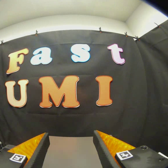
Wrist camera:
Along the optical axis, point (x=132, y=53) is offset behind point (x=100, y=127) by 8.6 inches.
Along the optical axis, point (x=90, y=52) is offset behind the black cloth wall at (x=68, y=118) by 5.9 inches.
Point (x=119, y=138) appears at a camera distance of 30.0 inches.
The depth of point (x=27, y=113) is 26.8 inches.
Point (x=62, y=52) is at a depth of 32.9 inches.
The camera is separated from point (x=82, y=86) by 31.2 inches.
